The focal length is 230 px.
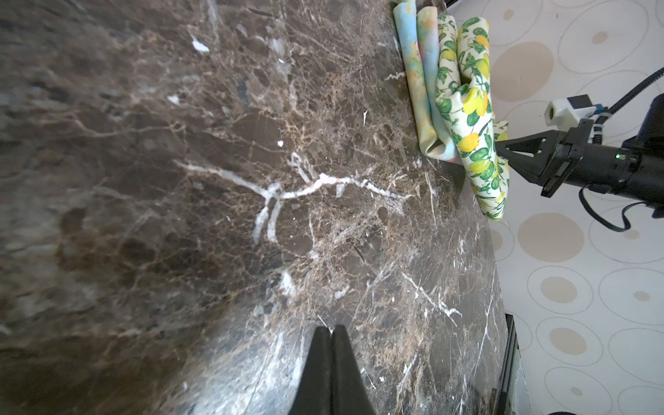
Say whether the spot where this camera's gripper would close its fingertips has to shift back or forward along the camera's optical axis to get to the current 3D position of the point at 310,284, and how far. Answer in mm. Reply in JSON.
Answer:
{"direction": "forward", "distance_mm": 50}

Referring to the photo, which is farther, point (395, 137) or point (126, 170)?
point (395, 137)

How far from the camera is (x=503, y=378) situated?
442 millimetres

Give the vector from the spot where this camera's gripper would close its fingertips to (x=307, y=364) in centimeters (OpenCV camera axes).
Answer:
(-0.6, -0.5, -2.2)

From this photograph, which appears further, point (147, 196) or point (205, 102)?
point (205, 102)

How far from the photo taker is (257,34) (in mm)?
139

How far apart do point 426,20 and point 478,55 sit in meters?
0.073

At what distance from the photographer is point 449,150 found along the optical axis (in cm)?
27.5

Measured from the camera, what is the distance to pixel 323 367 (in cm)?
7.2

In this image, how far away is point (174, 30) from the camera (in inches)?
4.18

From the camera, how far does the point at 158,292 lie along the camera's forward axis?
0.090 m

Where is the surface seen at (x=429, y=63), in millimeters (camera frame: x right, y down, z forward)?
(116, -158, 273)

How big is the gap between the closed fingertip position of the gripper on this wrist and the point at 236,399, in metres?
0.053

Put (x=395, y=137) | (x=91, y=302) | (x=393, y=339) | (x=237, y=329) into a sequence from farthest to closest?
1. (x=395, y=137)
2. (x=393, y=339)
3. (x=237, y=329)
4. (x=91, y=302)

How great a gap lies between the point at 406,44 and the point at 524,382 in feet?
2.488

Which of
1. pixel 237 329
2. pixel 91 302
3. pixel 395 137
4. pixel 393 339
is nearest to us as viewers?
pixel 91 302

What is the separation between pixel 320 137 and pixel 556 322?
701mm

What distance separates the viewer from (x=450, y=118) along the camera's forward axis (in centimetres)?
24.6

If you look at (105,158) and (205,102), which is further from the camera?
(205,102)

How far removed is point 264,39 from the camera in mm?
142

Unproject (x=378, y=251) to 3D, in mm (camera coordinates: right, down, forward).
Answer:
(42, 36, 200)

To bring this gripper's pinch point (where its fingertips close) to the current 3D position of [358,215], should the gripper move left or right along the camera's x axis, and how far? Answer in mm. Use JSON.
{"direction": "right", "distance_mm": 24}

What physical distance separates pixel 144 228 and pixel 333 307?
0.371 feet

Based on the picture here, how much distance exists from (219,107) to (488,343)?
1.667 feet

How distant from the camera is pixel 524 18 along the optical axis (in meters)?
0.468

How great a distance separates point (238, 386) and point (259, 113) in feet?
0.424

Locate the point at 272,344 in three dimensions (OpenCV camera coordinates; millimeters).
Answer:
(-30, 66, 121)
